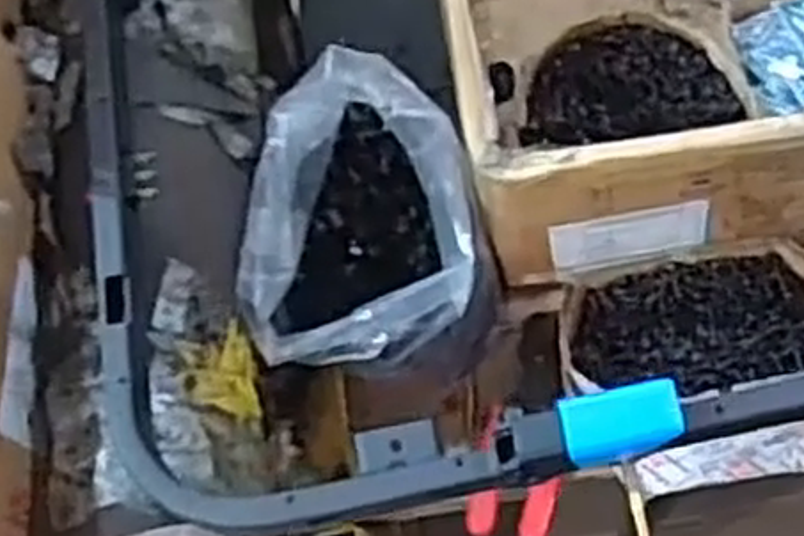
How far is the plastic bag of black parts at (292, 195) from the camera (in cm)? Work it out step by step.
Edge pixels: (366, 53), (366, 378)
True size ≈ 20.7 cm
Size in pixels = 378 - 53 = 325 px
Focal length ≈ 1260 px
Depth = focal length · true size / size in pixels = 1260 · 20.7 / 325 = 80.3 cm
